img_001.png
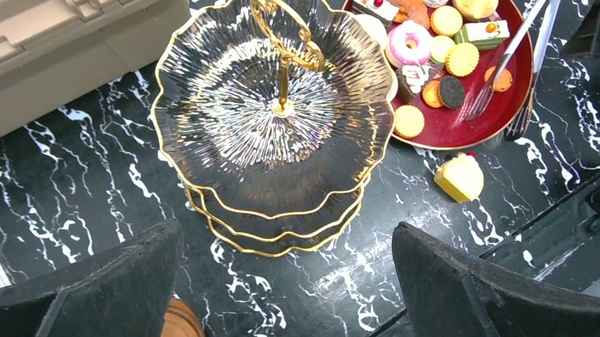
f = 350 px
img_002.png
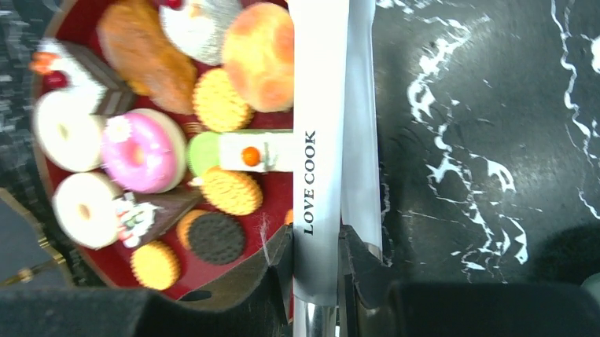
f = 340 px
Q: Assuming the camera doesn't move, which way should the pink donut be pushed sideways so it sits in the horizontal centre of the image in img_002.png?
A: right
